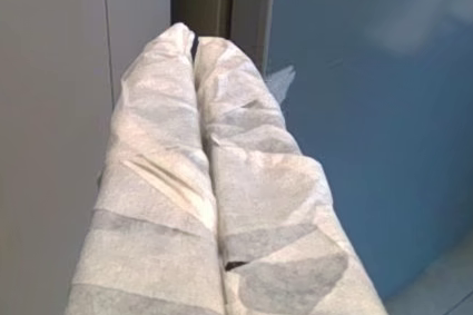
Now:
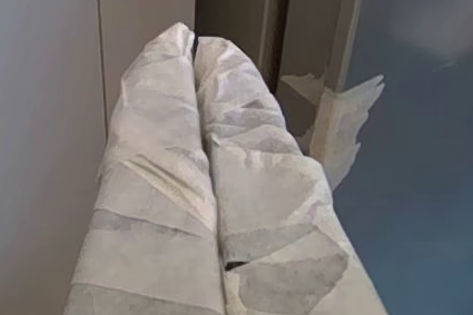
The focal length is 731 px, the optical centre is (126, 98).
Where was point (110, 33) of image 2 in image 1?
[114, 42]
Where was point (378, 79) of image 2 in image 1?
[290, 69]
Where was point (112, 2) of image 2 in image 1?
[115, 23]
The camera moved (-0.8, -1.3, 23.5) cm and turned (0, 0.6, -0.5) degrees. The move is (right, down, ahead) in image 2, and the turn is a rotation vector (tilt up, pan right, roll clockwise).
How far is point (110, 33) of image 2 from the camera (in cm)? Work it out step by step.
In image 1: (114, 42)
Lens distortion: small
Without the rotation = (114, 42) rotated by (0, -0.6, 0.5) degrees = (107, 42)
Shift in y = 42 - 33 = 9 px, too small to triangulate
Depth by eye ≈ 42.0 cm
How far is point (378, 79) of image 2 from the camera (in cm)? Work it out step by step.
In image 1: (290, 69)
Lens distortion: small
Without the rotation = (290, 69) rotated by (0, -0.6, 0.5) degrees = (282, 70)
Shift in x = 282 - 378 = -96 px
Pixels from centre = 282 - 126 = 156 px
Depth = (focal length * move right - pixels from centre * move ahead) / shift = (731 * (-0.8) - 156 * 23.5) / (-96) = (-584.8 - 3666) / (-96) = -4250.8 / (-96) = 44.3 cm
